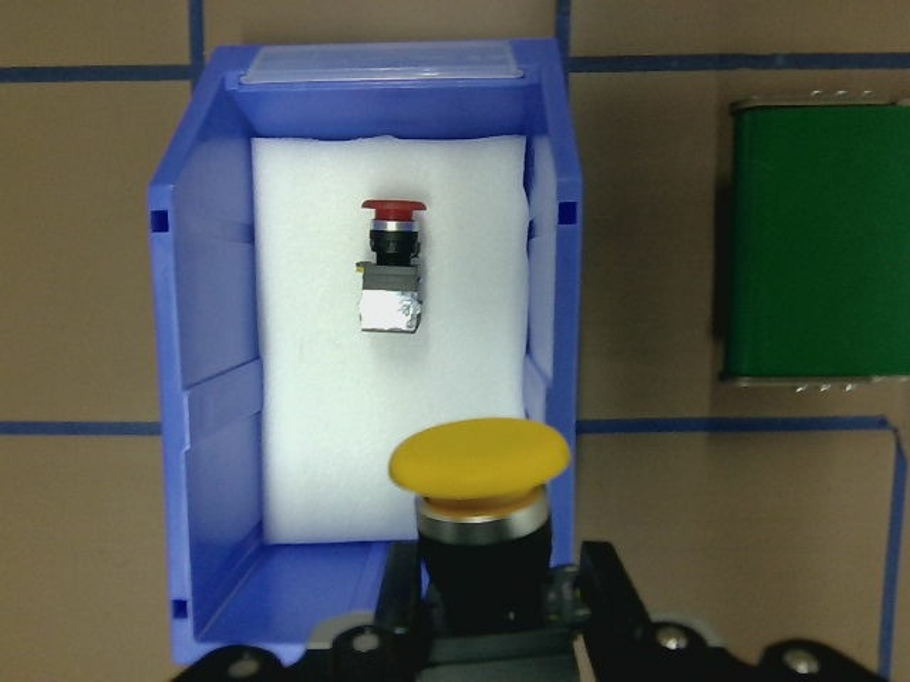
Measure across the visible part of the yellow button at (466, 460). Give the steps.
Actual size ≈ 4.0 cm
Opposite edges: (389, 470), (567, 448)
Apparent size = √((567 − 389)² + (470 − 448)²) = 179 px
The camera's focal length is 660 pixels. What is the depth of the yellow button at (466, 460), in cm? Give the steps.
Distance = focal length × actual size ÷ apparent size = 660 × 4.0 ÷ 179 = 14.7 cm
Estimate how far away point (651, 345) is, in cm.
45.2
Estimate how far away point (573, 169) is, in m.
0.307
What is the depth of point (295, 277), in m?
0.419
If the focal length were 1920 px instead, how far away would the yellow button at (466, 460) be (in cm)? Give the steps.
Distance = focal length × actual size ÷ apparent size = 1920 × 4.0 ÷ 179 = 42.9 cm
